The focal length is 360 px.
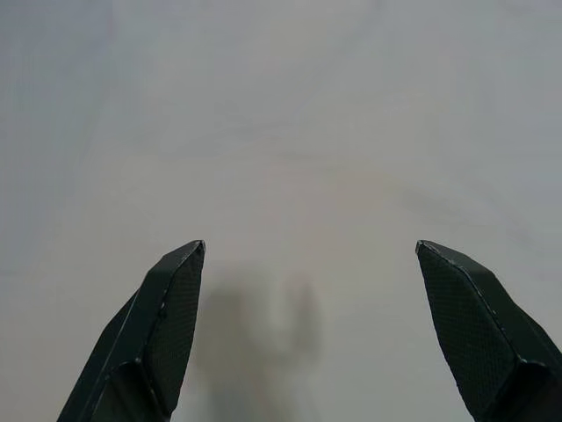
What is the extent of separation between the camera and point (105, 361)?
0.064m

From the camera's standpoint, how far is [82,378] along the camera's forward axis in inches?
2.45

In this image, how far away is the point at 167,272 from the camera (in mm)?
83

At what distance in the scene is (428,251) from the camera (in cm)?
10.2

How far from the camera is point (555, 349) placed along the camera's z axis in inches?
2.63

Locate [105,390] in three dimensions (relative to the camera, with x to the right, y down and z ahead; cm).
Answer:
(-3.0, 3.2, 6.0)

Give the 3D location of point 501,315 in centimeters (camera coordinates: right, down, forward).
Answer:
(4.5, 2.2, 7.2)

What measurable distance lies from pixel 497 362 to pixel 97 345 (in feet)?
0.257

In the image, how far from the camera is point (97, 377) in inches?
2.44

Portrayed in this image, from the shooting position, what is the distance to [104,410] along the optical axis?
6.0 cm

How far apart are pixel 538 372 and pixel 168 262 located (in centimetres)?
8.0

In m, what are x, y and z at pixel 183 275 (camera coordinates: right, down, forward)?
(-0.024, 0.017, 0.089)

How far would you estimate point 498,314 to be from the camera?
0.238ft

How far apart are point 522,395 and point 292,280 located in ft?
0.740

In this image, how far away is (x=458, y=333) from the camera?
0.275 ft

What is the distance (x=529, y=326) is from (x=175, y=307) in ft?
0.244
